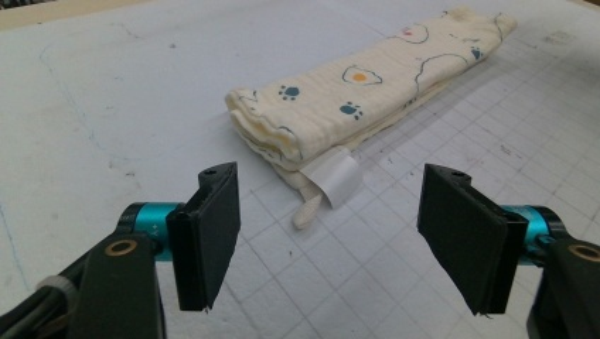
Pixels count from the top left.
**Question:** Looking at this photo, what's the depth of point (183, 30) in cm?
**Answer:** 28.9 cm

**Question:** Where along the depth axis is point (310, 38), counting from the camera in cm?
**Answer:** 29.9 cm

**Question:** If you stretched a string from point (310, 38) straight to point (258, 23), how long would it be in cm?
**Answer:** 5.7 cm

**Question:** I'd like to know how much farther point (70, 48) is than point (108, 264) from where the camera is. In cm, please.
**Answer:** 19.7 cm

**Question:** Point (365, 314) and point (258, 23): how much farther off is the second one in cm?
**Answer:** 16.5 cm

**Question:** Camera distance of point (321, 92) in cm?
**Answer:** 21.2 cm

